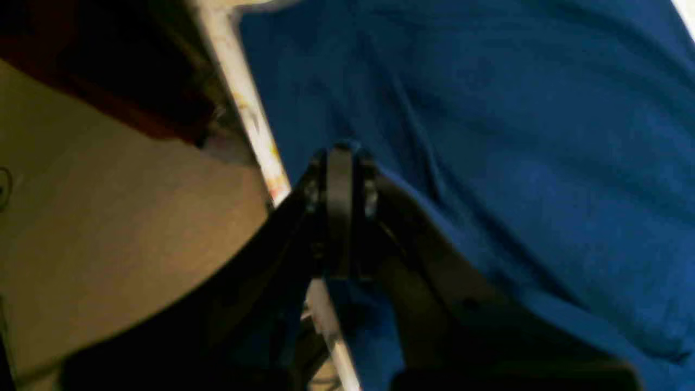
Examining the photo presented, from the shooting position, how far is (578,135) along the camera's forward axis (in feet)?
0.728

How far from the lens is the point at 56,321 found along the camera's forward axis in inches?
44.13

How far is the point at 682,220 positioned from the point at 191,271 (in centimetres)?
120.5

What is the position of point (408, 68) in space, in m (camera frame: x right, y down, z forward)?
(0.052, -0.110, 0.257)

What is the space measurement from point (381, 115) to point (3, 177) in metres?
1.818

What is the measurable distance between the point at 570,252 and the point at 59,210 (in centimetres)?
166.4

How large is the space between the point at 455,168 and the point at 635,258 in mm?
134

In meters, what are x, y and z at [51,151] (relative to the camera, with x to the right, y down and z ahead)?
(-1.269, -0.192, 1.259)

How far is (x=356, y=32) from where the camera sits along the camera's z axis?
10.64 inches

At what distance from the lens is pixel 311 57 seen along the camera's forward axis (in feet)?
0.895

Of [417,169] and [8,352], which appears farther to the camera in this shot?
[8,352]

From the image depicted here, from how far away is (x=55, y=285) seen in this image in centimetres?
114.7

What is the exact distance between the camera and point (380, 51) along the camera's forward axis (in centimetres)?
26.3

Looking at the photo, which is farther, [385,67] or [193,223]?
[193,223]

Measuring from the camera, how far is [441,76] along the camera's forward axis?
0.250 metres

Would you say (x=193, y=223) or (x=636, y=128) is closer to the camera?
(x=636, y=128)

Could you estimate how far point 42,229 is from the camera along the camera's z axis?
1.197m

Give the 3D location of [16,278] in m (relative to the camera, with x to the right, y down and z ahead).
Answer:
(-1.329, 0.333, 1.168)

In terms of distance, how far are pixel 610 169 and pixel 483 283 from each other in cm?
22.7

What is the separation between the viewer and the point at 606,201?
21.1cm

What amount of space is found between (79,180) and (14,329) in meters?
0.622
